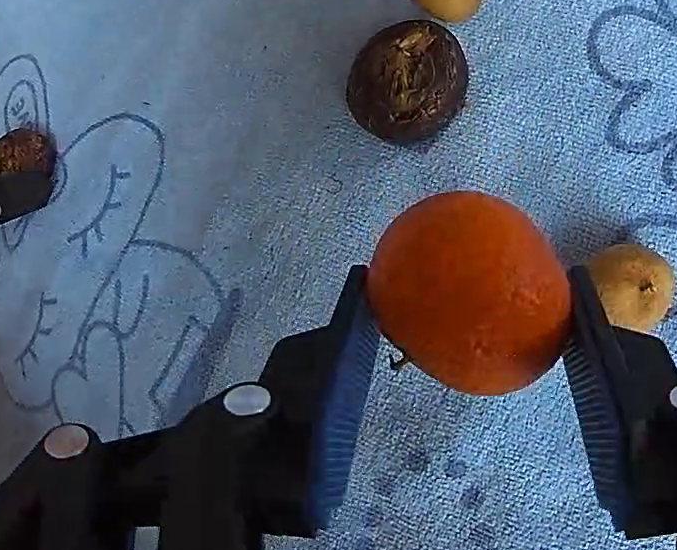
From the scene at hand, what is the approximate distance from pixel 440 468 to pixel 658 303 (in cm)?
8.2

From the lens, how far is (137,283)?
0.762 feet

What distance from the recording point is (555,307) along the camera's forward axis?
10.4 cm

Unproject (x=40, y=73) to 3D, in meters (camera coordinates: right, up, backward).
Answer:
(-0.156, 0.091, -0.276)

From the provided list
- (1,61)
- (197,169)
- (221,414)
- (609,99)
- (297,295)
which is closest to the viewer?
(221,414)

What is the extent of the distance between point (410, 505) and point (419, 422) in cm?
2.8

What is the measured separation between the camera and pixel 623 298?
0.150m

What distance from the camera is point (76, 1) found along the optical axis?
10.80 inches

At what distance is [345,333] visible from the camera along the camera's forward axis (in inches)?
3.95

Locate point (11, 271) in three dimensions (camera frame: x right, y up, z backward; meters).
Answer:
(-0.153, -0.007, -0.259)

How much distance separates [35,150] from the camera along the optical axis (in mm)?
250

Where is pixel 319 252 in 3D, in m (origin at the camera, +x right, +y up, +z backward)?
(-0.006, 0.007, -0.206)

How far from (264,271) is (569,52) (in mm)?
127

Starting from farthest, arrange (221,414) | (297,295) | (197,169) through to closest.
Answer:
(197,169)
(297,295)
(221,414)

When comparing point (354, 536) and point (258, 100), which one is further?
point (258, 100)

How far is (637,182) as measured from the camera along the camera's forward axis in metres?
0.170

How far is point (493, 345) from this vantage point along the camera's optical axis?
0.103 m

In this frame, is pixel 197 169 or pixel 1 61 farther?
pixel 1 61

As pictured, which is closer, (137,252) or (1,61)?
(137,252)

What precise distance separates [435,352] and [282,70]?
150mm

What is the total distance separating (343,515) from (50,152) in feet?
0.646

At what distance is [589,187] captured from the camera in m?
0.176

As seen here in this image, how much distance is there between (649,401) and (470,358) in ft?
0.117
